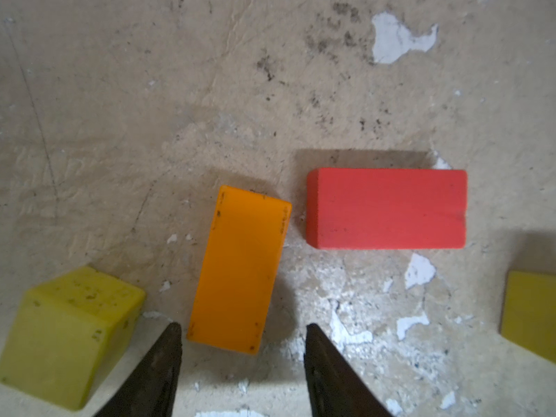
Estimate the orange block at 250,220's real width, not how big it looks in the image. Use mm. 28 millimeters
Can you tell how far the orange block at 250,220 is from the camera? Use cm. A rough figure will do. 9 centimeters
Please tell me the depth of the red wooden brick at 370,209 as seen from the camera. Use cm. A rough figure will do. 9 centimeters
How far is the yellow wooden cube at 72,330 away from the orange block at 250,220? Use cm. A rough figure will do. 7 centimeters
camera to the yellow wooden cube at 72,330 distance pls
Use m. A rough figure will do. 0.07 meters
